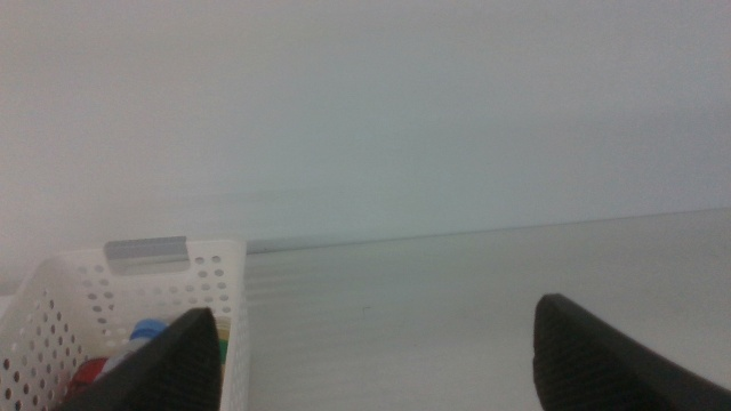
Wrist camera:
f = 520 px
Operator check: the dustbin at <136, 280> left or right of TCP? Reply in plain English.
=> Looks like left.
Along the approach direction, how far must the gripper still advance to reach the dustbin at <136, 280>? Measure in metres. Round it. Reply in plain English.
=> Around 0.33m to go.
